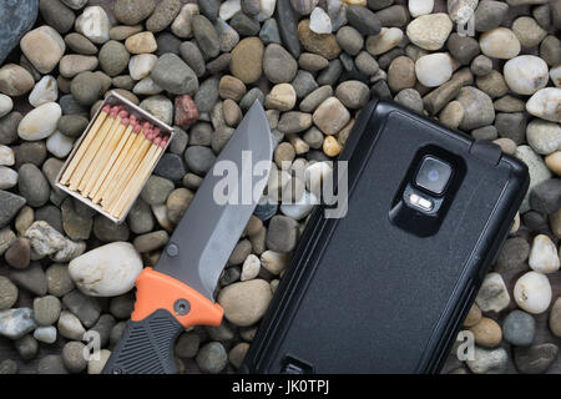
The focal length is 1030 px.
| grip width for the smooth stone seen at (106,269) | 24 mm |
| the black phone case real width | 86 mm |
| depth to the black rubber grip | 484 mm |
